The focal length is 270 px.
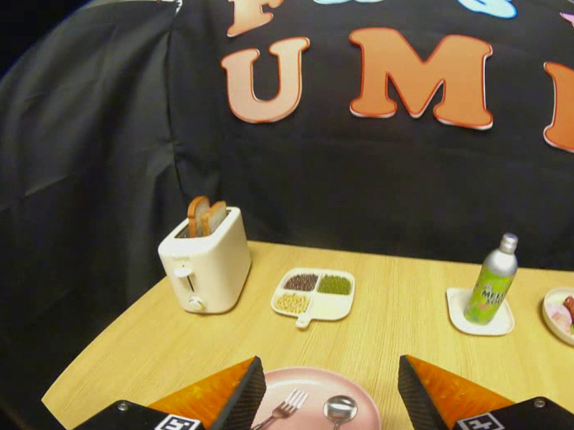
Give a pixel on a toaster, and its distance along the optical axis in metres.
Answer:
(206, 268), 0.445 metres

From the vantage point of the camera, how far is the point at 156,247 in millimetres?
958

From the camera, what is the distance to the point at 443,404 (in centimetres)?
6.7

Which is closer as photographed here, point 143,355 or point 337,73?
point 143,355

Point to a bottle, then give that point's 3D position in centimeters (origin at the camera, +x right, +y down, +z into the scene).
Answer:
(492, 281), at (32.2, 11.1, 32.3)

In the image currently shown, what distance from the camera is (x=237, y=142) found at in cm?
82.7

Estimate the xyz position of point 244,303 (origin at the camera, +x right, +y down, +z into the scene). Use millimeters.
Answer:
(-94, 206, 530)

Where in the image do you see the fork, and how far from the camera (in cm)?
(280, 410), 26.4 cm

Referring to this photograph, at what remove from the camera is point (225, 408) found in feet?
0.259

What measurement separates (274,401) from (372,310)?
10.83 inches

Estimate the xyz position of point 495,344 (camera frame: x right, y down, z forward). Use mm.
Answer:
(346, 244, 303)

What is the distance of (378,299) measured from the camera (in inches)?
19.73

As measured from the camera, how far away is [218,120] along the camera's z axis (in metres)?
0.821

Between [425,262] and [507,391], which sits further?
[425,262]

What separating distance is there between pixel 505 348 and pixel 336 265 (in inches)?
17.81

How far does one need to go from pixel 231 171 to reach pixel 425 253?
0.677 metres

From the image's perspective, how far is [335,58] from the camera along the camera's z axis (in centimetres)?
58.9

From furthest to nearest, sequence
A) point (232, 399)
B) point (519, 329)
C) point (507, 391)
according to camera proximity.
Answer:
point (519, 329), point (507, 391), point (232, 399)

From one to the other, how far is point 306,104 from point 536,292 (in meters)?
0.797

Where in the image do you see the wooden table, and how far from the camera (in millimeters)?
(393,331), 400 millimeters

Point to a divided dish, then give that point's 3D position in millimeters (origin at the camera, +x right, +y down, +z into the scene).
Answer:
(312,292), at (50, 180, 523)

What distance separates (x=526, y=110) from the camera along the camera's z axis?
1.357 ft
